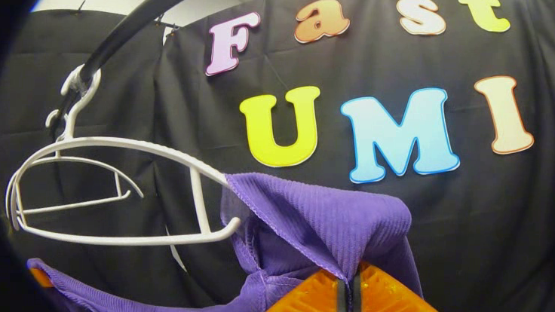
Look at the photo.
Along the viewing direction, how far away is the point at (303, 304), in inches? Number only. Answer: 3.5
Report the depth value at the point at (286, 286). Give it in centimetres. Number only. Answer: 13.7
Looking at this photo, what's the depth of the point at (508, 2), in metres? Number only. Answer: 0.461
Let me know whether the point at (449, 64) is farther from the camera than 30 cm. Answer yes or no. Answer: Yes.
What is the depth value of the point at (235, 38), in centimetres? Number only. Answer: 101.0
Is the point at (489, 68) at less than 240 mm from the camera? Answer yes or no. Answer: No.
